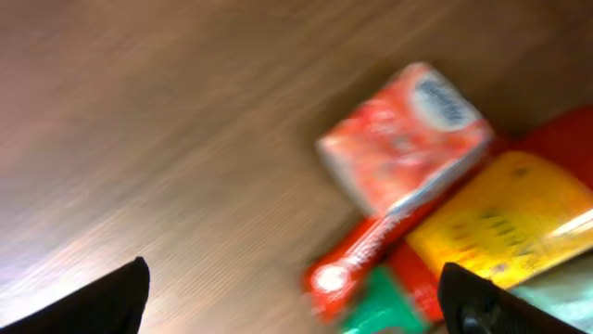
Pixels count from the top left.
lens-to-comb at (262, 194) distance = Comb not found.
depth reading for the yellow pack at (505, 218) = 0.143 m.
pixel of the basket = No basket visible.
